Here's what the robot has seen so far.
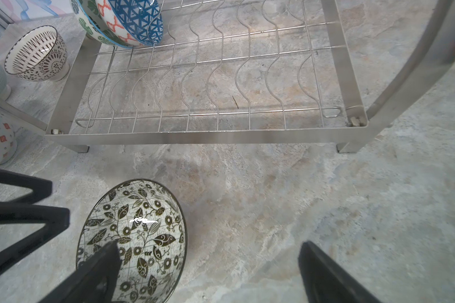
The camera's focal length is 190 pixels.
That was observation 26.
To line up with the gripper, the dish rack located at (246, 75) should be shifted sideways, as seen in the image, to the left.
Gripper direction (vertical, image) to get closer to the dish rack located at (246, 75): up.
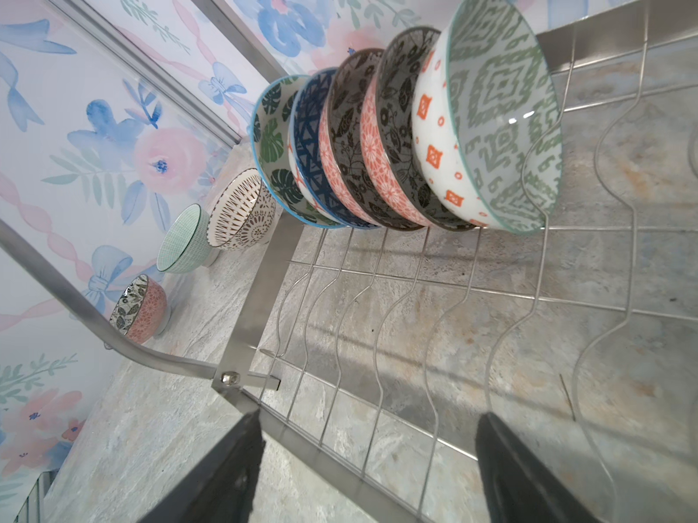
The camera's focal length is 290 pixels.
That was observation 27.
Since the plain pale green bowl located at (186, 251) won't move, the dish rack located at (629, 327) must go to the left in the image to meet it.
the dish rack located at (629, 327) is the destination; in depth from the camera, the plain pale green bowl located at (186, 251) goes closer
